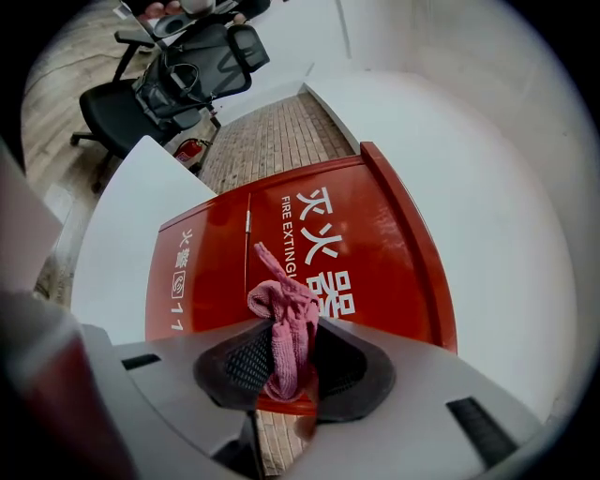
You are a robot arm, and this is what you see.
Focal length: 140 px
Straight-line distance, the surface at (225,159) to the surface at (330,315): 152 cm.
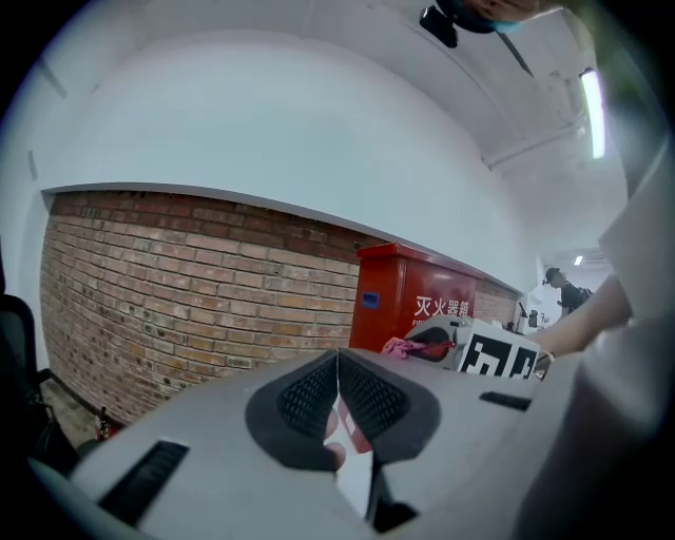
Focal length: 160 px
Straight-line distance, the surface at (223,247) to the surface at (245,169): 31 cm.
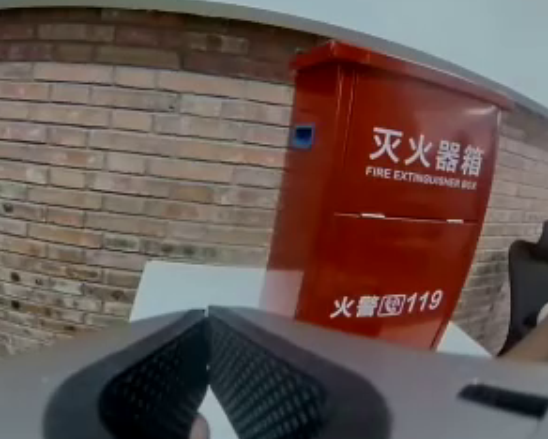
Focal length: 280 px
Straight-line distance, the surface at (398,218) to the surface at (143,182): 61 cm.
